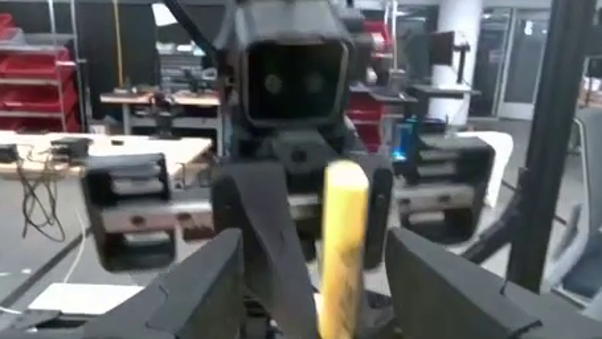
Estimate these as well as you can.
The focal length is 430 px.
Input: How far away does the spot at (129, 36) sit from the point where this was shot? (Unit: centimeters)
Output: 462.7
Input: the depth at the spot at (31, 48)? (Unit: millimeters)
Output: 4266
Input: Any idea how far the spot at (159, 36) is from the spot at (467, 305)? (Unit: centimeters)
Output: 509.7
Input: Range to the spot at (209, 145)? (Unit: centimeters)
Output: 230.4
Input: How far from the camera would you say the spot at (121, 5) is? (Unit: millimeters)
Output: 4584
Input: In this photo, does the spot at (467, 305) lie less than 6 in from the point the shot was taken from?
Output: yes
